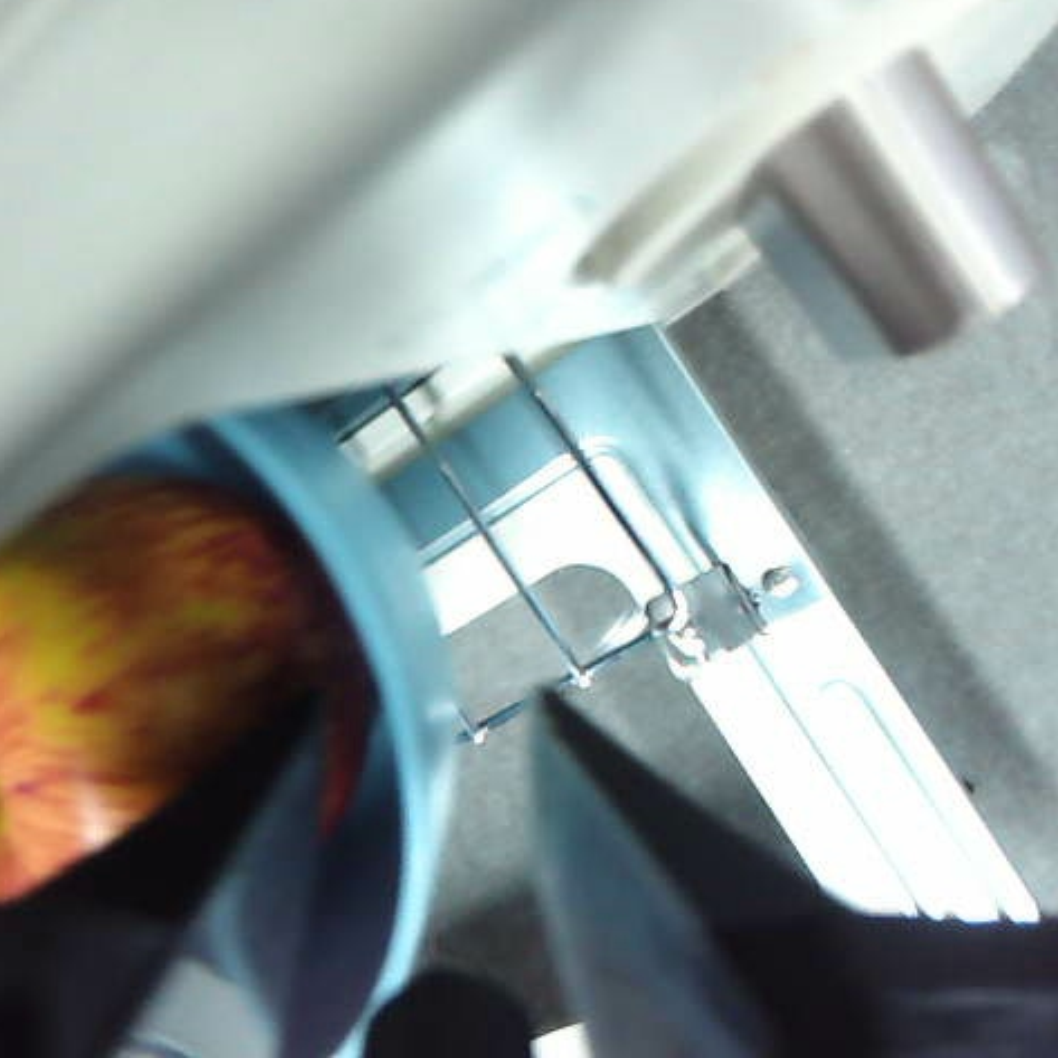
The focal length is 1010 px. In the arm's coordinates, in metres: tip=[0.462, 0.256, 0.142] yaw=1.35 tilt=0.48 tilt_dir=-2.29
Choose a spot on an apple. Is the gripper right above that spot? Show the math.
Apple: pixel (106, 654)
Where the gripper would land: (433, 712)
Offset right in the picture: about -0.030 m
Offset up in the picture: about 0.012 m
Picture right, in the arm's axes = (cos(yaw), sin(yaw)) = (cos(1.35), sin(1.35)) = (0.219, 0.976)
Picture up, in the arm's axes = (-sin(yaw), cos(yaw)) = (-0.976, 0.219)
Move = offset right * picture right + offset up * picture up = -0.030 * (0.219, 0.976) + 0.012 * (-0.976, 0.219) = (-0.018, -0.027) m
New position = tip + move = (0.462, 0.256) + (-0.018, -0.027) = (0.444, 0.229) m
Distance to move = sqrt((-0.018)^2 + (-0.027)^2) = 0.032 m
Lined up (within 0.02 m)? 0.032 >= 0.02, so no
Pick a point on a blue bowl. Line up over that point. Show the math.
Blue bowl: pixel (278, 455)
Where the gripper would land: (433, 712)
Offset right in the picture: about -0.011 m
Offset up in the picture: about 0.035 m
Picture right, in the arm's axes = (cos(yaw), sin(yaw)) = (cos(1.35), sin(1.35)) = (0.219, 0.976)
Picture up, in the arm's axes = (-sin(yaw), cos(yaw)) = (-0.976, 0.219)
Move = offset right * picture right + offset up * picture up = -0.011 * (0.219, 0.976) + 0.035 * (-0.976, 0.219) = (-0.037, -0.003) m
New position = tip + move = (0.462, 0.256) + (-0.037, -0.003) = (0.425, 0.253) m
Distance to move = sqrt((-0.037)^2 + (-0.003)^2) = 0.037 m
Already lined up (within 0.02 m)? 0.037 >= 0.02, so no
